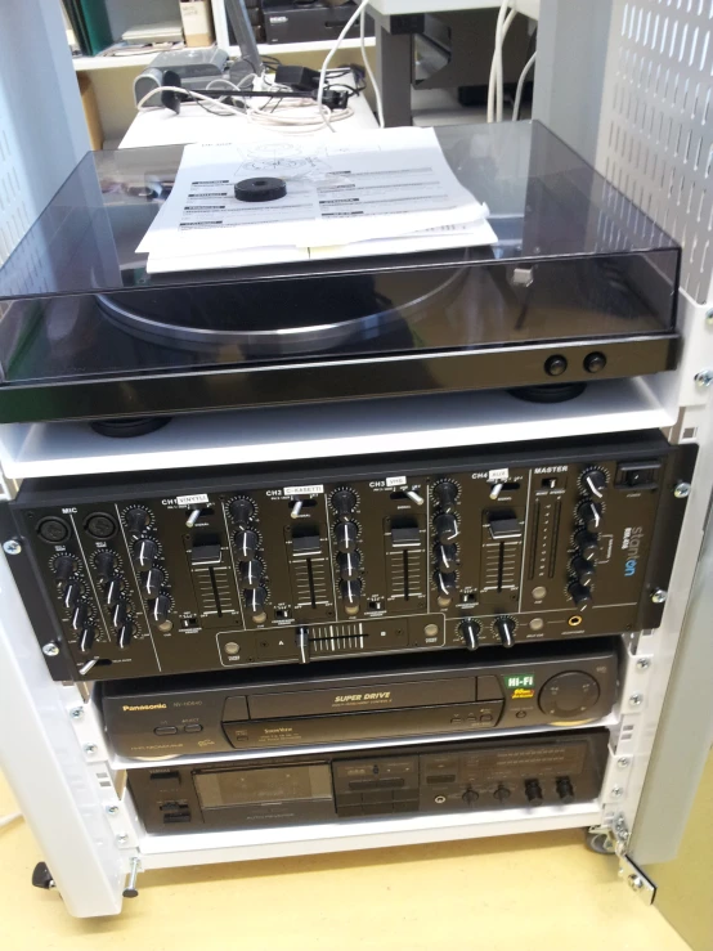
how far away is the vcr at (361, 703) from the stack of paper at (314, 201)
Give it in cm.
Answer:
About 40.7 cm.
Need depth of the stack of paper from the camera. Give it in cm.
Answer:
About 89.8 cm.
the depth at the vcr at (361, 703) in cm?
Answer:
About 96.6 cm.
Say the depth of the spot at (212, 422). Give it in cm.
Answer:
About 86.3 cm.
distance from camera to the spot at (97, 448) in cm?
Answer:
About 83.9 cm.
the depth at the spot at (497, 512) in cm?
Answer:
About 86.7 cm.
